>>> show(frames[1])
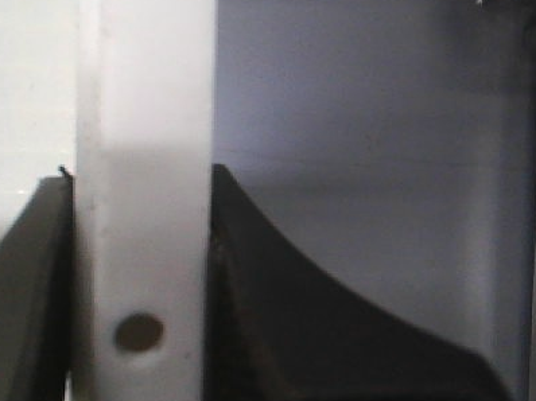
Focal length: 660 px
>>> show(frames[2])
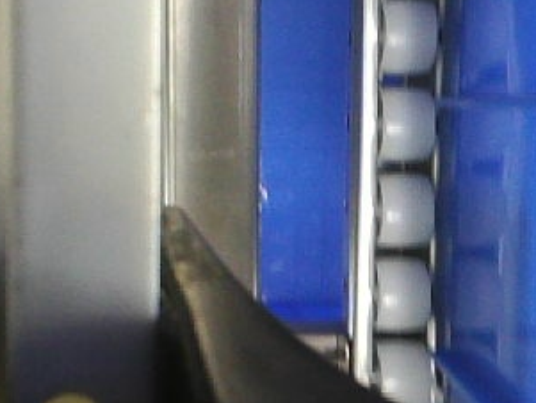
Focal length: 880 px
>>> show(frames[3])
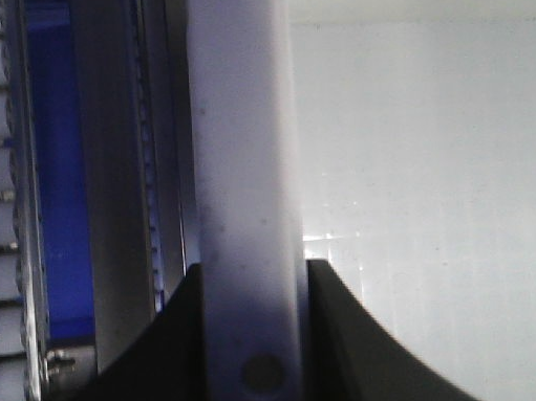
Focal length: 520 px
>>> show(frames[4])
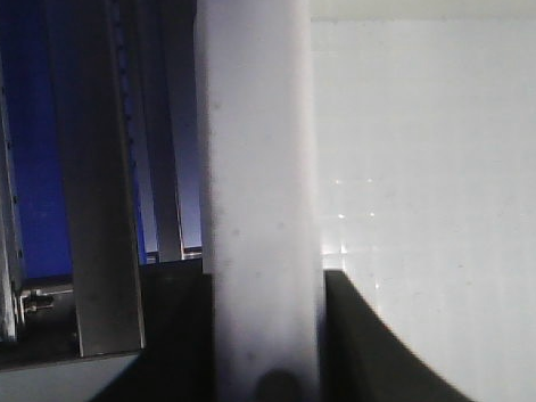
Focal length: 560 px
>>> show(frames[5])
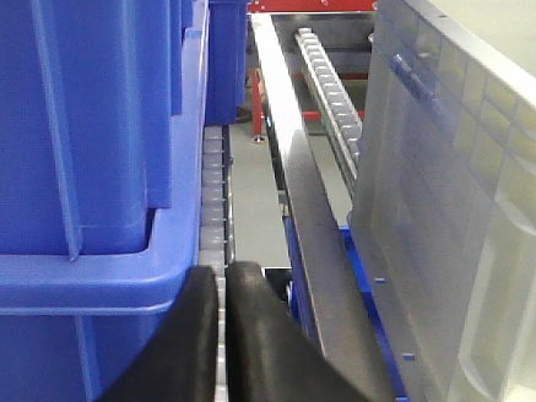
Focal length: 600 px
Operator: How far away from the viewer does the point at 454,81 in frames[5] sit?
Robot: The photo places the point at 454,81 in frames[5] at a depth of 29.2 cm.
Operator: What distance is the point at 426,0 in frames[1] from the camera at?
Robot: The distance from the camera to the point at 426,0 in frames[1] is 97.6 cm.
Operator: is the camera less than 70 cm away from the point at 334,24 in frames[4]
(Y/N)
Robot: Y.
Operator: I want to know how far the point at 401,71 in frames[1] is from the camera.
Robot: Seen from the camera, the point at 401,71 in frames[1] lies at a depth of 98.3 cm.
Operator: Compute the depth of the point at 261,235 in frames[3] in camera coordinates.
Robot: The depth of the point at 261,235 in frames[3] is 8.7 cm.
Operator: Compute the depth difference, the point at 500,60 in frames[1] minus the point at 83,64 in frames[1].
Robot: Taking the point at 83,64 in frames[1] as the reference, the point at 500,60 in frames[1] is farther away by 87.1 cm.
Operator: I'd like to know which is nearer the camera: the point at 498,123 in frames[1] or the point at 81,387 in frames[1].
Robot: Of the point at 81,387 in frames[1] and the point at 498,123 in frames[1], the one nearer the lens is the point at 81,387 in frames[1].
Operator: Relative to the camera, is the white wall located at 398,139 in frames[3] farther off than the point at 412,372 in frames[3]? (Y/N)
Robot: Y.
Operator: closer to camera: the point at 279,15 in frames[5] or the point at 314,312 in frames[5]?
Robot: Comparing how far the point at 279,15 in frames[5] and the point at 314,312 in frames[5] are from the camera, the nearer is the point at 314,312 in frames[5].
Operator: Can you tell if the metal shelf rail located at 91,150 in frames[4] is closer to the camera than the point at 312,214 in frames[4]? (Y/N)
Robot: N.
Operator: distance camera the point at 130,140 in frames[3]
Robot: Measured from the camera, the point at 130,140 in frames[3] is 30.9 cm away.
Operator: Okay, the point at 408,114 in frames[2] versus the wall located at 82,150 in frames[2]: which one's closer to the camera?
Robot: Of the point at 408,114 in frames[2] and the wall located at 82,150 in frames[2], nearest the camera position is the wall located at 82,150 in frames[2].
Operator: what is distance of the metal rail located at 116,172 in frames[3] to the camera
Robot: The metal rail located at 116,172 in frames[3] has a depth from the camera of 31.0 cm.
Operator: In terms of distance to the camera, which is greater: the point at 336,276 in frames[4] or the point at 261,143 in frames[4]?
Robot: Of the point at 336,276 in frames[4] and the point at 261,143 in frames[4], the more distant from the viewpoint is the point at 336,276 in frames[4].
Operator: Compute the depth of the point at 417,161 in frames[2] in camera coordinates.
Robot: Along the camera's viewing axis, the point at 417,161 in frames[2] is 34.0 cm out.
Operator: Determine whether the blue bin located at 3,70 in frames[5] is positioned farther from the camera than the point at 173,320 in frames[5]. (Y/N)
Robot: Y.
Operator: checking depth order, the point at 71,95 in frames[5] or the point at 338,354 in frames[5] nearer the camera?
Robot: Comparing how far the point at 71,95 in frames[5] and the point at 338,354 in frames[5] are from the camera, the nearer is the point at 71,95 in frames[5].
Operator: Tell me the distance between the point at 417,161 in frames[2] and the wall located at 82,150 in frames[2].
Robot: A string stretched from the point at 417,161 in frames[2] to the wall located at 82,150 in frames[2] would measure 25.7 cm.
